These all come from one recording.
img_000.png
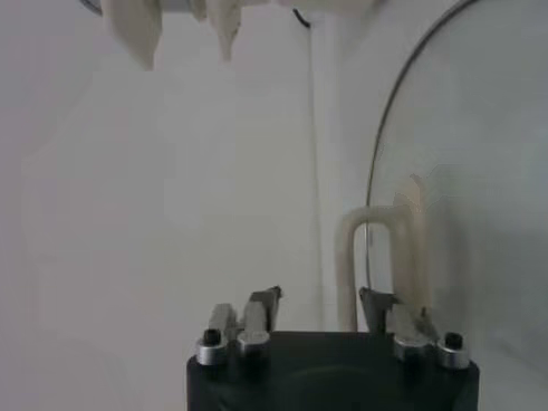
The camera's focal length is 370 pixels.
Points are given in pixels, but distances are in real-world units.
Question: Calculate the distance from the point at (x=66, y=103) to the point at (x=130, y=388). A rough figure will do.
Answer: 432 mm

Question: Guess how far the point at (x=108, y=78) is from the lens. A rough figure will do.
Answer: 577 mm

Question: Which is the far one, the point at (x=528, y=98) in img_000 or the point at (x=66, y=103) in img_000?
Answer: The point at (x=66, y=103) in img_000

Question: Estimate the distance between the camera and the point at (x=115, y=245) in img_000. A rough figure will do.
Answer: 568 mm

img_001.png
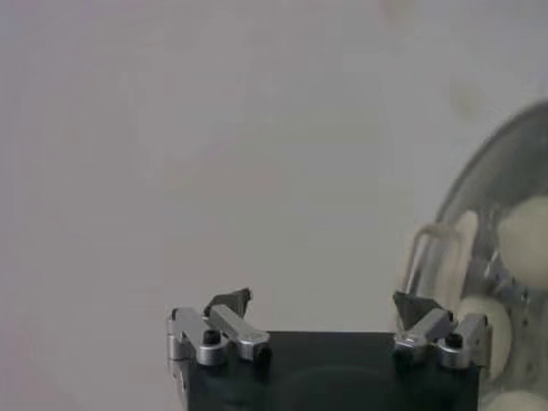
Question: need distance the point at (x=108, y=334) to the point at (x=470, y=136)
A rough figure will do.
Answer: 692 mm

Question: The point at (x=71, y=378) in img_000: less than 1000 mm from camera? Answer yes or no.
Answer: Yes

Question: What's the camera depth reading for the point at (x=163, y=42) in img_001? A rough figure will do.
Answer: 676 mm

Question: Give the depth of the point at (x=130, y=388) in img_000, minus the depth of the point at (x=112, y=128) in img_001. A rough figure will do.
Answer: -87 mm

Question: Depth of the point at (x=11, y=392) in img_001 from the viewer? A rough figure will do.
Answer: 583 mm

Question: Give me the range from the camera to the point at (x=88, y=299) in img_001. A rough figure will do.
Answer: 606 mm

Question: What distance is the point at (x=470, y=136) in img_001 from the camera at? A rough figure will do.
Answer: 628 mm

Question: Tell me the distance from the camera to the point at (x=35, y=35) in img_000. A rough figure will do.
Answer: 576 mm

